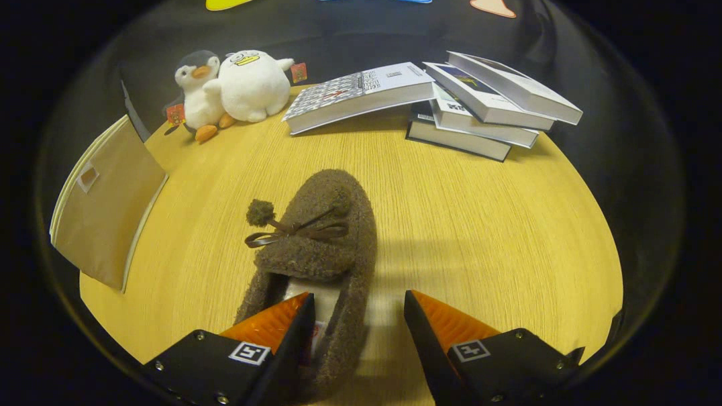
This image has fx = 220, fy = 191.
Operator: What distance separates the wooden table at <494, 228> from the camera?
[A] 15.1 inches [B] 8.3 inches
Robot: B
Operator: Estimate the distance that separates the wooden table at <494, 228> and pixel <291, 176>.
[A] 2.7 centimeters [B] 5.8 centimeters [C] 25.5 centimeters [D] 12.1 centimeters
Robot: C
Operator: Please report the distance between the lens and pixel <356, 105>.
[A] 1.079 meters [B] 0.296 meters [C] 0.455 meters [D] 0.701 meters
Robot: B
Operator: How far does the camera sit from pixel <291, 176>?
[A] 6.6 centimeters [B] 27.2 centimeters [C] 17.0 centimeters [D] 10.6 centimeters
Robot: B
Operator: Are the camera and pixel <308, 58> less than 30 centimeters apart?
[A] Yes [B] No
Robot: B
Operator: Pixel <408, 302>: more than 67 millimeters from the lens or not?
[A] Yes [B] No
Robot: A
